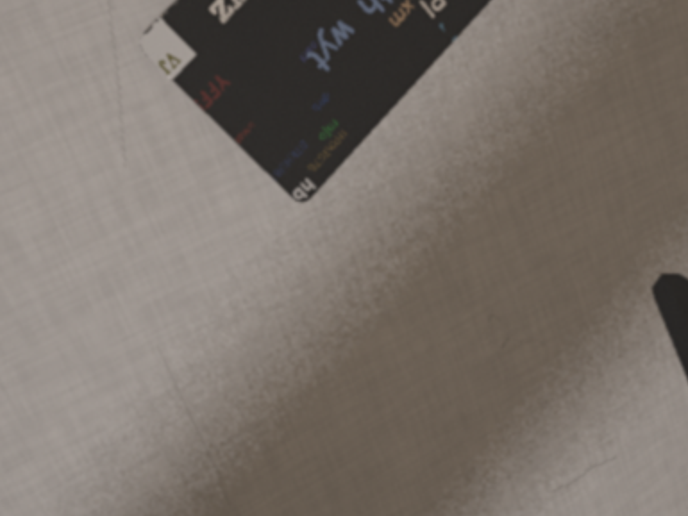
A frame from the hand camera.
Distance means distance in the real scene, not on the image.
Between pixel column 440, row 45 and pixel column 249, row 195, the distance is 60 millimetres.
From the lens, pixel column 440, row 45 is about 176 millimetres away.
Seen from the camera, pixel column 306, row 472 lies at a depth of 189 millimetres.
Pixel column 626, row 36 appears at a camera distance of 197 millimetres.
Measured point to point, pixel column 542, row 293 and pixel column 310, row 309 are 67 millimetres apart.
